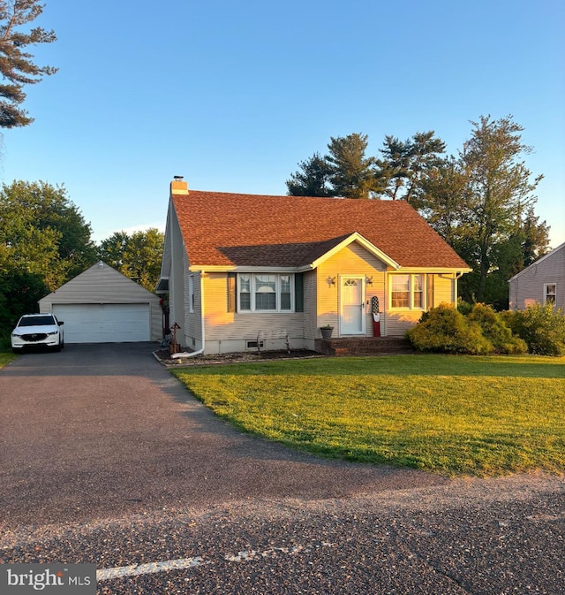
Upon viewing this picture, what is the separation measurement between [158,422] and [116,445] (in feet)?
4.30

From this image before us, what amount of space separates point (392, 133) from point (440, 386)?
36.8 metres

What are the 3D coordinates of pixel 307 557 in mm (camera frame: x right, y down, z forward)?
(176, 1814, 3482)

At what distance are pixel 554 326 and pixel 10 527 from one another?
1830 cm

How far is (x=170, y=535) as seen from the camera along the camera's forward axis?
379 cm

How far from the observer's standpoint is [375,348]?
664 inches

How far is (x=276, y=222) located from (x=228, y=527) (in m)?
17.6

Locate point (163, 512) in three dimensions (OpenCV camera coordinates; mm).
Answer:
(-1014, 1832, 4254)

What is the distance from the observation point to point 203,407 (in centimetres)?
877

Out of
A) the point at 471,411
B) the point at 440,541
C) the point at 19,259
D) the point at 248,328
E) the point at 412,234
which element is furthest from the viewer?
the point at 19,259

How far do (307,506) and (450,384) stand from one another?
282 inches

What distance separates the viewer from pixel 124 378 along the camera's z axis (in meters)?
12.4

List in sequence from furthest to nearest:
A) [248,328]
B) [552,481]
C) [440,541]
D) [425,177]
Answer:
[425,177], [248,328], [552,481], [440,541]

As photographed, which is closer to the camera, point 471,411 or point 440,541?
point 440,541

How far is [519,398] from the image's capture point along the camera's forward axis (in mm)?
9281

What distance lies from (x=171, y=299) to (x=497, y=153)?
30.0 metres

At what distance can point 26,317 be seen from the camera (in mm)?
21688

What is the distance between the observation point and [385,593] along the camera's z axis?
3.08m

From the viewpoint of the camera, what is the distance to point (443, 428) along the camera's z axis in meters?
7.00

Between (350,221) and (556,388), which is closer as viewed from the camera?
(556,388)

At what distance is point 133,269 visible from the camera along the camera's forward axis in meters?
47.8

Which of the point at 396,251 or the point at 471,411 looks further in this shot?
the point at 396,251

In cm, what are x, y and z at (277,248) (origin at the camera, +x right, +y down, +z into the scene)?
(-19, -186, 1905)
